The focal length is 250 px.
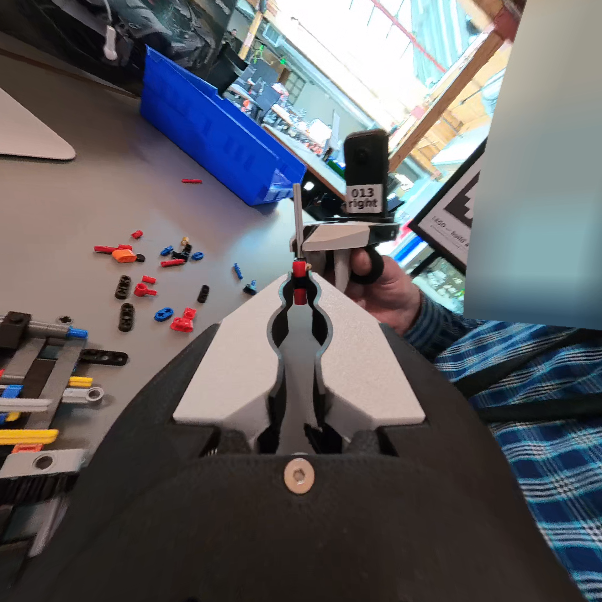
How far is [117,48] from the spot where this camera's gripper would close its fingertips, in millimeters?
639

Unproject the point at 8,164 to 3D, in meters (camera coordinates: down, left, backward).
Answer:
(-0.115, 0.245, -0.212)

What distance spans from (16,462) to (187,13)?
2.451ft

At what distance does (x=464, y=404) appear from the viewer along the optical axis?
0.218ft

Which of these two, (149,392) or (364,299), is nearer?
(149,392)

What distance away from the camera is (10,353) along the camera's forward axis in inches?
5.06

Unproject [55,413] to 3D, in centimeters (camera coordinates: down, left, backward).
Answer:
(5.5, 12.1, -12.5)

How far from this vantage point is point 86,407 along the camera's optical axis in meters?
0.133

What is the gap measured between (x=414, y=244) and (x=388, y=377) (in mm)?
4469

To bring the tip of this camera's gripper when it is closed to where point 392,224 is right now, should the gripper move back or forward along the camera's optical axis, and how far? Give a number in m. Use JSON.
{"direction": "forward", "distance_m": 0.066}

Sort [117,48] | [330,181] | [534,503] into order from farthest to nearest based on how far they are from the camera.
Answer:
[330,181] > [117,48] > [534,503]

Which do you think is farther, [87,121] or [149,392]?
[87,121]

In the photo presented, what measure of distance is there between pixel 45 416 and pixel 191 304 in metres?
0.125

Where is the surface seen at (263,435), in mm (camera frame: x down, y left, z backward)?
(97, 27, -181)

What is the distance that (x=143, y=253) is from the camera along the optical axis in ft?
0.771

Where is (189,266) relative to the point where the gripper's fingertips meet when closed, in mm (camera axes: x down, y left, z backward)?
(-21, 116, -111)

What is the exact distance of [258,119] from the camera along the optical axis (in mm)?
3515

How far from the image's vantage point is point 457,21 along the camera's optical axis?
334.6 cm

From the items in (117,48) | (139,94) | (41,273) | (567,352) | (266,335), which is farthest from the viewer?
(139,94)

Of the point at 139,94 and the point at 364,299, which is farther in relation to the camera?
the point at 139,94

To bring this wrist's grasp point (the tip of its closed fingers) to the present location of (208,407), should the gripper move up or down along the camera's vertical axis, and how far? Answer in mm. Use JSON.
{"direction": "down", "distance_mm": 43}

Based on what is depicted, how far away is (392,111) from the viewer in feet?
15.978

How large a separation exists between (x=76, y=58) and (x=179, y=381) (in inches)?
26.46

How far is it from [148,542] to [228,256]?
0.995 ft

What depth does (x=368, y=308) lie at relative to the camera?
273 millimetres

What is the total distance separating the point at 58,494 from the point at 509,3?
4804 millimetres

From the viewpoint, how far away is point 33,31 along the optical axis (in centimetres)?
38.4
